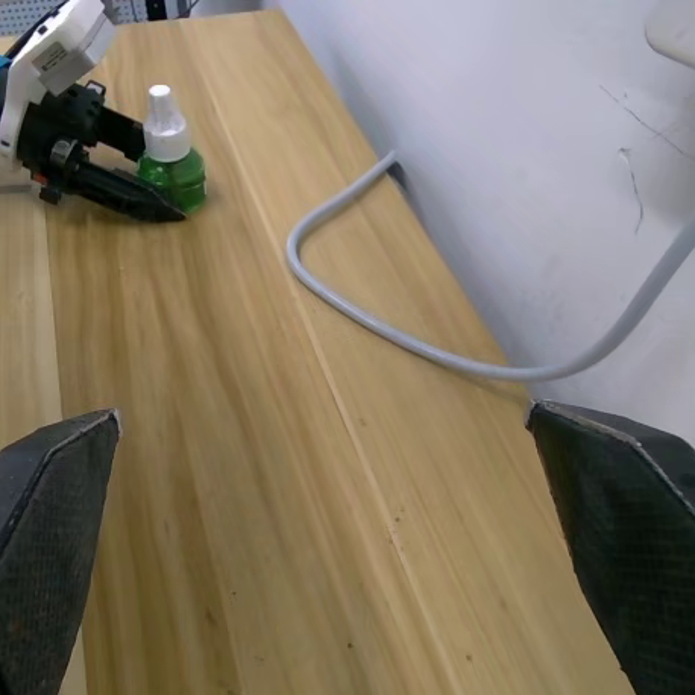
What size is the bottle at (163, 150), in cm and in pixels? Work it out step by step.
Physical size ≈ 6.6 cm
Edges: (148, 115), (189, 211)
Size in pixels = √((189 - 148)² + (211 - 115)²) = 104 px
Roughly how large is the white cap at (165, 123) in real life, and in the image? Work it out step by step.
Physical size ≈ 4.5 cm
Edges: (160, 85), (170, 161)
Size in pixels = √((170 - 160)² + (161 - 85)²) = 77 px
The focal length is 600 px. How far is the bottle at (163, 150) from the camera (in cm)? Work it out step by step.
Distance = focal length · physical size / size in pixels = 600 · 6.6 / 104 = 38.1 cm
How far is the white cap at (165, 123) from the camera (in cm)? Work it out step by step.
Distance = focal length · physical size / size in pixels = 600 · 4.5 / 77 = 35.1 cm
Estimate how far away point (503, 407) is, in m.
0.318
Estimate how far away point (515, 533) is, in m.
0.276
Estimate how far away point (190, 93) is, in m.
0.497
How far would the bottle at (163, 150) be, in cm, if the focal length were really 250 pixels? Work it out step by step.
Distance = focal length · physical size / size in pixels = 250 · 6.6 / 104 = 15.9 cm
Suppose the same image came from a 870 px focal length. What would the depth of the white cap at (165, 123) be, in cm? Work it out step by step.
Distance = focal length · physical size / size in pixels = 870 · 4.5 / 77 = 50.8 cm
